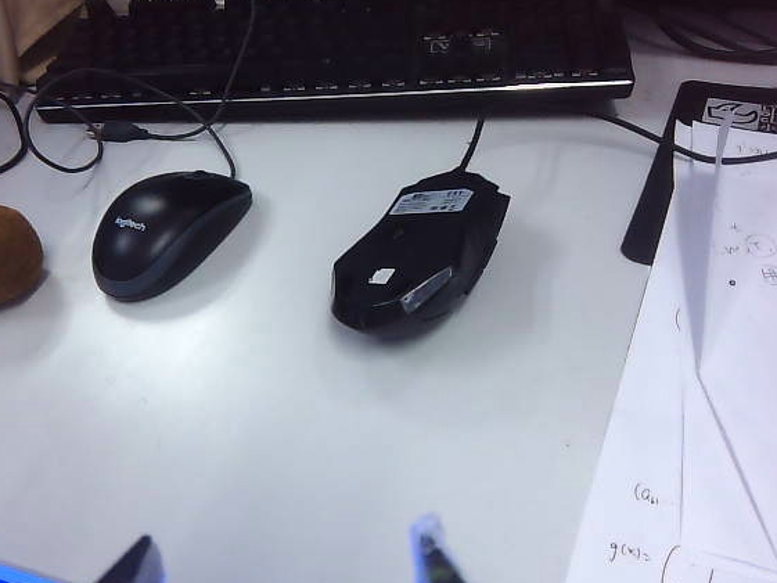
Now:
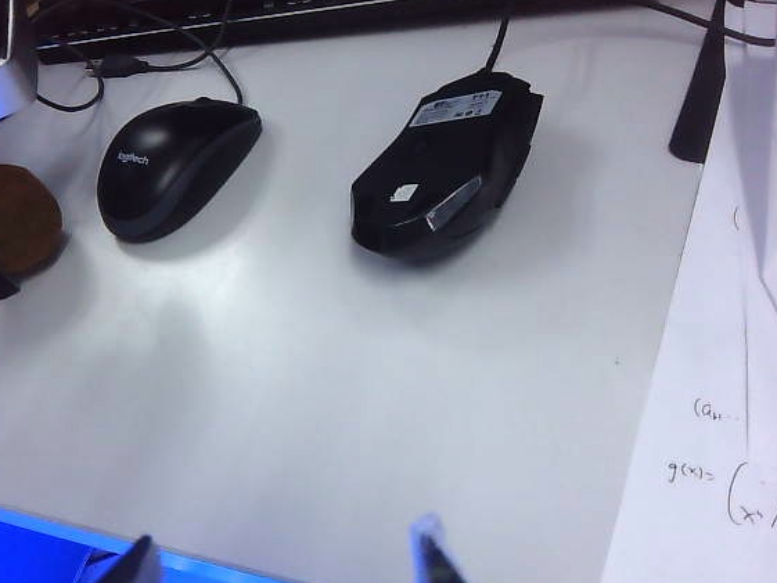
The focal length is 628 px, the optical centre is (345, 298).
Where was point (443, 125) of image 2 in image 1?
[420, 216]
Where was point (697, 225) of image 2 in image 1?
[643, 322]
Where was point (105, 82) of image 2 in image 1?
[105, 145]
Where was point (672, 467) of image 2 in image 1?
[613, 546]
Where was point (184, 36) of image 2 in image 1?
[184, 110]
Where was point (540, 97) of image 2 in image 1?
[507, 198]
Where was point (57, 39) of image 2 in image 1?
[61, 101]
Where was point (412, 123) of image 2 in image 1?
[391, 211]
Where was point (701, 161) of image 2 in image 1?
[649, 263]
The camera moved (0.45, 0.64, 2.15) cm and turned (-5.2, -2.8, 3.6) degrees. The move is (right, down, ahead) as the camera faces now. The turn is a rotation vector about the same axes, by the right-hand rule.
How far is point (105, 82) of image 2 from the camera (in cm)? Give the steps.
Same point in image 1: (105, 145)
Lens distortion: small
Without the rotation = (105, 145) rotated by (5.2, 2.8, -3.6) degrees = (123, 101)
Shift in y = 101 - 82 = 19 px
Pixels from centre = 101 - 298 = -197 px
Depth = (focal length * move down - pixels from centre * move ahead) / shift = (628 * 0.64 - (-197) * 2.15) / 19 = (401.92 - (-423.55)) / 19 = 825.47 / 19 = 43.4 cm
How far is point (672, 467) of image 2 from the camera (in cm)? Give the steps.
Same point in image 1: (613, 546)
Lens distortion: small
Without the rotation = (613, 546) rotated by (5.2, 2.8, -3.6) degrees = (655, 469)
Shift in x = 655 - 672 = -17 px
Pixels from centre = 655 - 345 = 310 px
Depth = (focal length * move right - pixels from centre * move ahead) / shift = (628 * 0.45 - 310 * 2.15) / (-17) = (282.6 - 666.5) / (-17) = -383.9 / (-17) = 22.6 cm
